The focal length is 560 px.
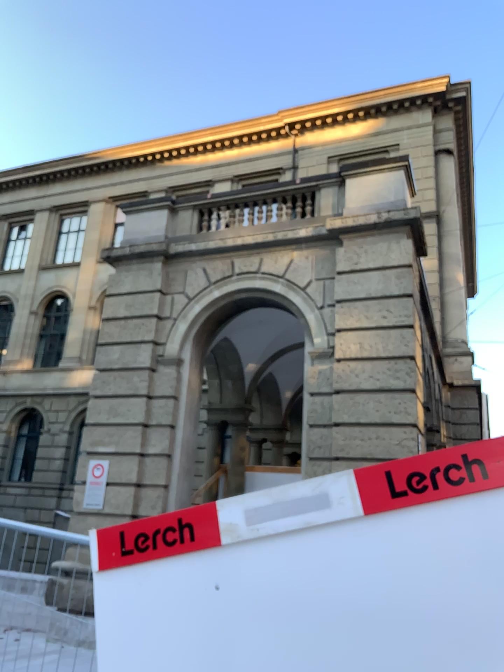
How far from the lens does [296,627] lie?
70.5 inches

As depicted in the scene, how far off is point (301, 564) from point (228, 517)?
29 centimetres

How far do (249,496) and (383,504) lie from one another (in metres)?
0.46

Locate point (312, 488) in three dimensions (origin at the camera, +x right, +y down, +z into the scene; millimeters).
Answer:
(206, 534, 1891)

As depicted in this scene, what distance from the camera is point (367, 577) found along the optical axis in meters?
1.77

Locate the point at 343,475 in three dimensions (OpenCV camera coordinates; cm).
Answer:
(31, 49, 188)

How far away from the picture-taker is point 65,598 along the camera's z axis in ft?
7.90

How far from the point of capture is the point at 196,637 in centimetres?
188

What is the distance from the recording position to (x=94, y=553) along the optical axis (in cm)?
207

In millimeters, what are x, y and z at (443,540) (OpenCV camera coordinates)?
(587, 646, 1722)

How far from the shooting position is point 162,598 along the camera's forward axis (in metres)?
1.96

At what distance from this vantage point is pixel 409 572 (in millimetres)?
1729

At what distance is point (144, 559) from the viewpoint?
200 cm

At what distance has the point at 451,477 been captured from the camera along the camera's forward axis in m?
1.76
